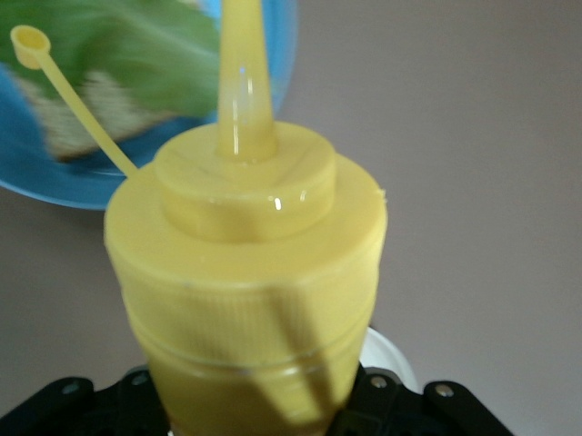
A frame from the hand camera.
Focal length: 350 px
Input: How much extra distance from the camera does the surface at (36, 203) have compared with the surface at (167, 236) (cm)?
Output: 13.8 centimeters
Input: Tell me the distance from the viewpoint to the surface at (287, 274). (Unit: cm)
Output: 6.9 centimeters
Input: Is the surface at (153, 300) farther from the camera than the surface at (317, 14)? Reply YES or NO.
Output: NO
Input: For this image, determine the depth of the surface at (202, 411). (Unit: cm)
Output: 8.3 centimeters
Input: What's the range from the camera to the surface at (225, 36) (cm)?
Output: 17.2 centimeters
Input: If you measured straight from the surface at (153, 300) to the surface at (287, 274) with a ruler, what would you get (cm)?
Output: 2.7 centimeters
